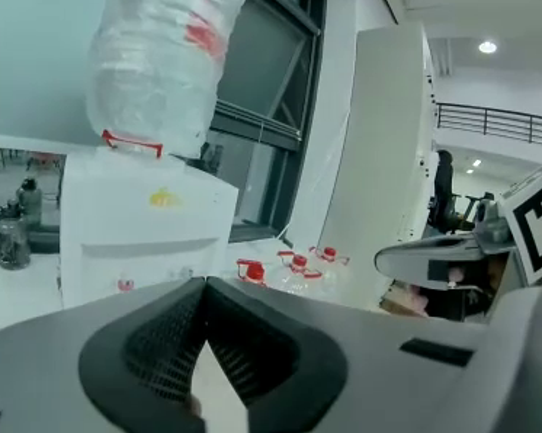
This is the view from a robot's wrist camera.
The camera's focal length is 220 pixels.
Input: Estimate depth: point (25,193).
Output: Roughly 56 cm from the viewpoint.
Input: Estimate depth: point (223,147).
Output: Roughly 133 cm from the viewpoint.
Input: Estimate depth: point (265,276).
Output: Roughly 99 cm from the viewpoint.
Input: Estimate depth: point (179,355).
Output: Roughly 9 cm from the viewpoint.
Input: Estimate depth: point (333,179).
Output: Roughly 137 cm from the viewpoint.
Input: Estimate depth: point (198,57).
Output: Roughly 28 cm from the viewpoint.
